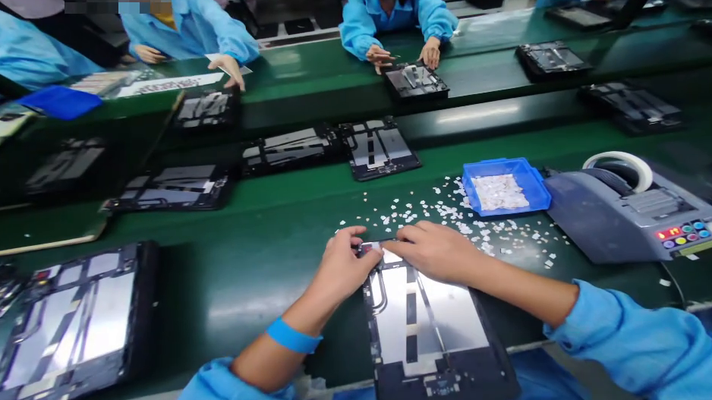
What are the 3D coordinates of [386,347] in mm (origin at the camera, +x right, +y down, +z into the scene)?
(41, 248, 313)

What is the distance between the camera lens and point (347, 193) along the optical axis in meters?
0.529

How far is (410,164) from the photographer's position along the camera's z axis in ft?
1.727

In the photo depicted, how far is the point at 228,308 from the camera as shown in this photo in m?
0.446

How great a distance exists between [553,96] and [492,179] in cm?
44.0

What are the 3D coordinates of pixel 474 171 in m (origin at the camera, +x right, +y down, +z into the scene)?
(0.249, -0.080, 0.470)

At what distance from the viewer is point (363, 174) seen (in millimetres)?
542

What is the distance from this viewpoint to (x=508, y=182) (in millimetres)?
452

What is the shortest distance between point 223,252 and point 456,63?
1022 millimetres

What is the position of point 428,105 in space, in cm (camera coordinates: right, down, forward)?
(20.8, -36.0, 65.6)

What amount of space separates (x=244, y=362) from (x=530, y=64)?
107.9 cm

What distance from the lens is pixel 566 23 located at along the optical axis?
772 mm

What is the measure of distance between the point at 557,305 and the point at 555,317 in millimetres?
20

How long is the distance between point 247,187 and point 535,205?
2.001ft

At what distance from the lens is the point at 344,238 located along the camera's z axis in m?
0.376

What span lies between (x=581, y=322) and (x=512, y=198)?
0.281 metres

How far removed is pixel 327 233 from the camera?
0.477 m

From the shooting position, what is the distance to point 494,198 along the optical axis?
1.429ft
